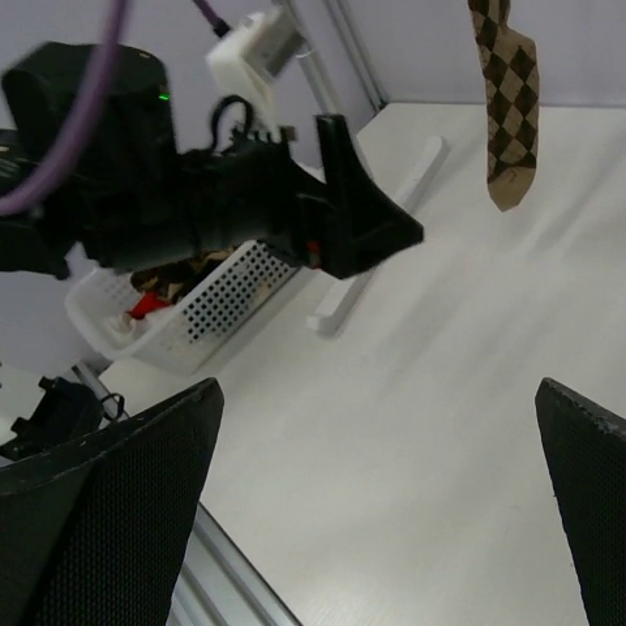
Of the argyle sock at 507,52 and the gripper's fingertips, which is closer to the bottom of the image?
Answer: the gripper's fingertips
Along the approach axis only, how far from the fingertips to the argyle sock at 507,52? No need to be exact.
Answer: about 38 cm
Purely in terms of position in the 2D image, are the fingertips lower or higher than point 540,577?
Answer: higher
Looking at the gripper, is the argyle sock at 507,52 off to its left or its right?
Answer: right
